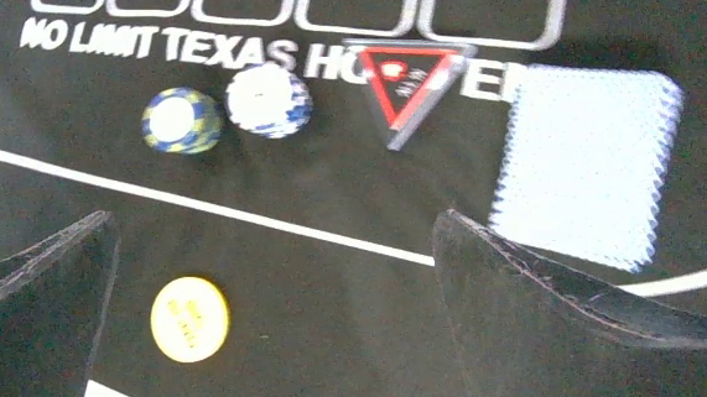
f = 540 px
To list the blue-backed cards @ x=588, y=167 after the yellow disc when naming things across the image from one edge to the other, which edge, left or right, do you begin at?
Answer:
left
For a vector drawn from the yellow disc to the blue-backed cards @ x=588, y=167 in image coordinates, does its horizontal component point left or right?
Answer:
right
